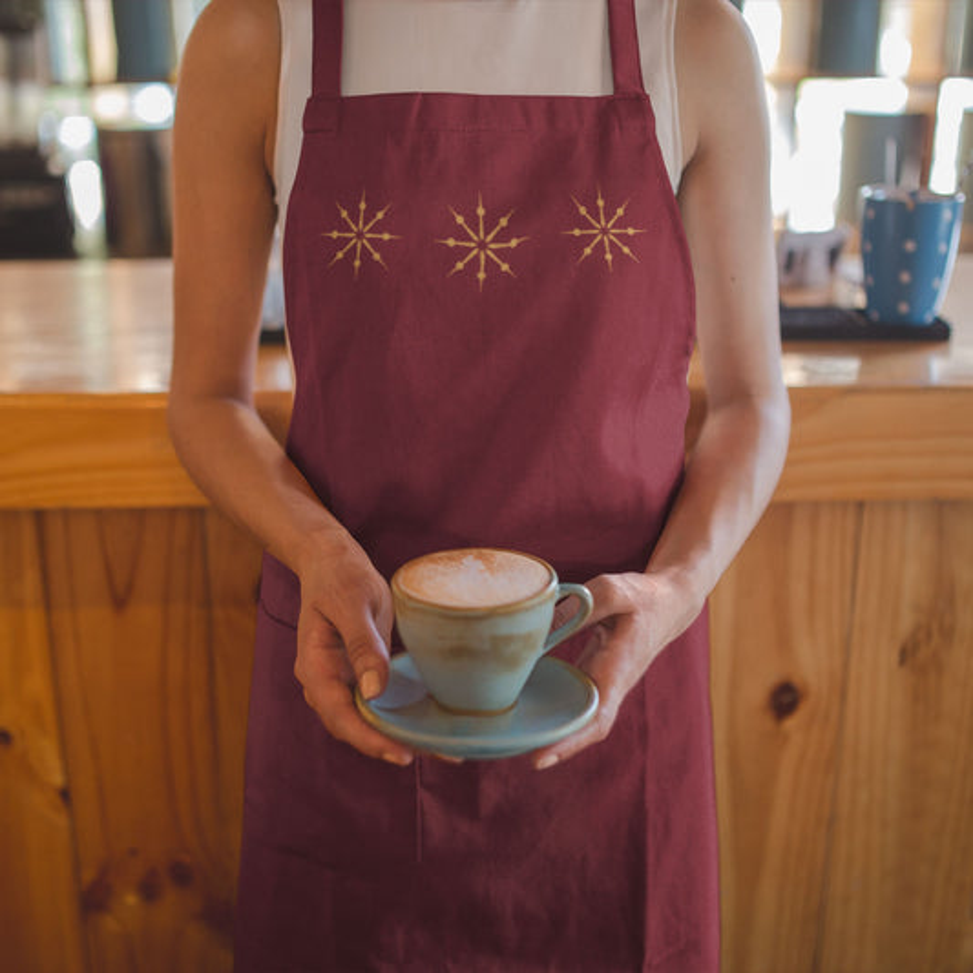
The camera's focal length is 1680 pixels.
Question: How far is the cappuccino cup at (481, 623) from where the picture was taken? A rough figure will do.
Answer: 39 in.

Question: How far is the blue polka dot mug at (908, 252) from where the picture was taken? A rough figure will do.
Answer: 61 in.

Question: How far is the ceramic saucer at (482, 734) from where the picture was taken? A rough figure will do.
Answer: 39 in.

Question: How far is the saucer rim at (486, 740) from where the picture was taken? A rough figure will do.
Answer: 39 in.

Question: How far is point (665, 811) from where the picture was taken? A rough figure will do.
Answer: 50 in.

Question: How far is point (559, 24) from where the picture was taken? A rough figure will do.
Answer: 46 in.

